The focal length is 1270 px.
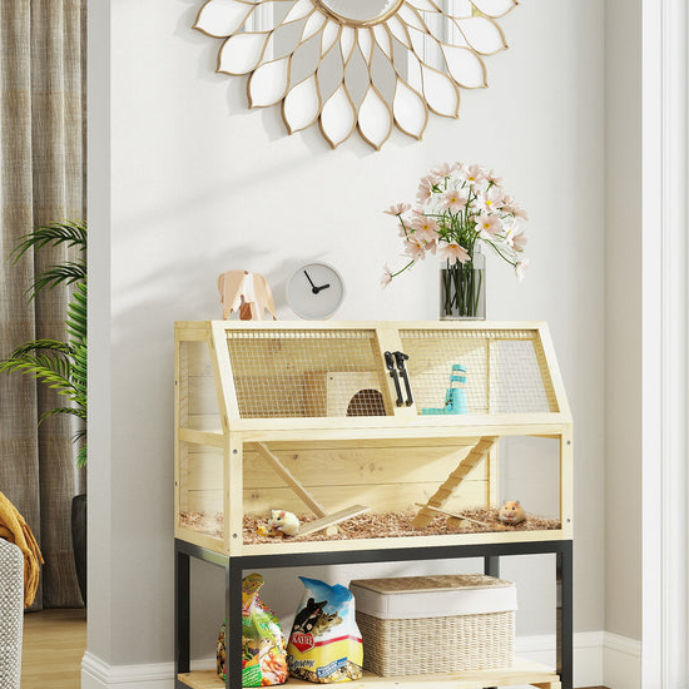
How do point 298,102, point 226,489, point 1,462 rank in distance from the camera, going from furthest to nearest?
point 1,462 → point 298,102 → point 226,489

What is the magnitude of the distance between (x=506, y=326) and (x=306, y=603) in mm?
941

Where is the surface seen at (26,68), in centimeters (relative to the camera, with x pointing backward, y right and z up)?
(-533, -133, 115)

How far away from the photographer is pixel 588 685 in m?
4.01

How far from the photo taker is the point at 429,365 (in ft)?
11.6

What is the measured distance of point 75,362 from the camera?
17.0 feet

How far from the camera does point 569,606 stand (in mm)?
3514

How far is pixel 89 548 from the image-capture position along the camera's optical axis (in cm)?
370

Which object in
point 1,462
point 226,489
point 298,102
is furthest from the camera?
point 1,462

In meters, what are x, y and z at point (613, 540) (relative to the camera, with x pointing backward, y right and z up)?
(-4.03, 0.85, -0.62)

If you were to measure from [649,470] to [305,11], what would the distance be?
67.7 inches

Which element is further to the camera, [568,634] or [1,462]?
[1,462]

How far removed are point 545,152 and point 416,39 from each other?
55 centimetres

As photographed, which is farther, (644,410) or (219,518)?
(644,410)

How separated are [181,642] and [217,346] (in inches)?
34.0

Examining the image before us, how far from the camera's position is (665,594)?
3.90 metres

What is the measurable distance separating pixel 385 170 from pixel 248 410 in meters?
0.98

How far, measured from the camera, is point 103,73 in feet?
11.8

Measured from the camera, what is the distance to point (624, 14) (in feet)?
13.2

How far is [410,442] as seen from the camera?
362cm

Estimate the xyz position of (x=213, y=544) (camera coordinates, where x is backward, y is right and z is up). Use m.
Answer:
(-3.23, -0.33, -0.51)

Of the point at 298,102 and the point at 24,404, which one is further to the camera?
the point at 24,404

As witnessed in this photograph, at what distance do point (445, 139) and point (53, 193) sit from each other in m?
2.15
